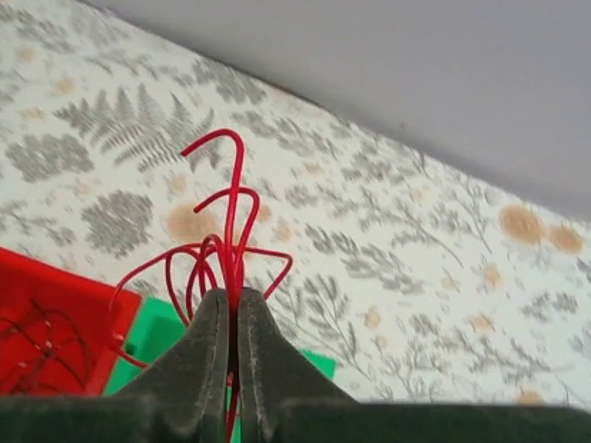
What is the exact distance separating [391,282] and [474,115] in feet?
0.545

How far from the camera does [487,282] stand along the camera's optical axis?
478 millimetres

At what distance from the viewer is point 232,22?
52.5 cm

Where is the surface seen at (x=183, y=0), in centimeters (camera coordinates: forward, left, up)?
(52.7, 10.6, 20.9)

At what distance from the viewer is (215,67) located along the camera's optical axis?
0.558 meters

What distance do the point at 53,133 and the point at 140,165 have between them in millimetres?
84

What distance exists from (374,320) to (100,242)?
0.727 feet

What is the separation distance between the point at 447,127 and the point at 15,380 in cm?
41.1

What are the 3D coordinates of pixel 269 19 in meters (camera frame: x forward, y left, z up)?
(0.505, 0.024, 0.181)

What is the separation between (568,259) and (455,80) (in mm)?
184

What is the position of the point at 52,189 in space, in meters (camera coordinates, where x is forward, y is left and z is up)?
(0.448, 0.201, 0.027)

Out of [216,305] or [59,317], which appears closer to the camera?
[216,305]

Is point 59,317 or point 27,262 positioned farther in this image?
point 59,317

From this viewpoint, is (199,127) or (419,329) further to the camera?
(199,127)

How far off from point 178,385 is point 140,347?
0.244 m

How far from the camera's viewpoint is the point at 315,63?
0.524 meters

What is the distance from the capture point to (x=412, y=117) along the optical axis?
0.530 m

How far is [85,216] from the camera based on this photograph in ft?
1.445

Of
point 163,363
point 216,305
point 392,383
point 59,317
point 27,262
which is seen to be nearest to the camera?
point 163,363

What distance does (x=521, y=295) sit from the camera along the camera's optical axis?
1.567 ft

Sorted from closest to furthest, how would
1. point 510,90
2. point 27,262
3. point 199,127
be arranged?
point 27,262, point 510,90, point 199,127

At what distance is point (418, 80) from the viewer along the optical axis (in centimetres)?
49.8

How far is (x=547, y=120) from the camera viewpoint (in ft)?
1.579
